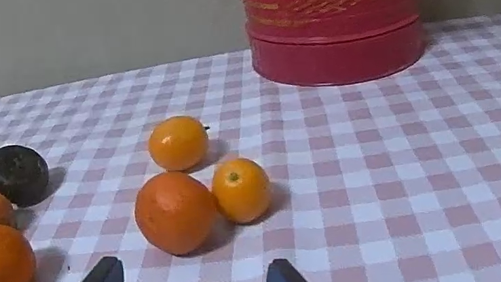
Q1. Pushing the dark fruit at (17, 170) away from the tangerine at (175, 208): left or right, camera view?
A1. Left

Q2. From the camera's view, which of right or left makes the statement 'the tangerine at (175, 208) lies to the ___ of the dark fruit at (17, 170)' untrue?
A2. Left

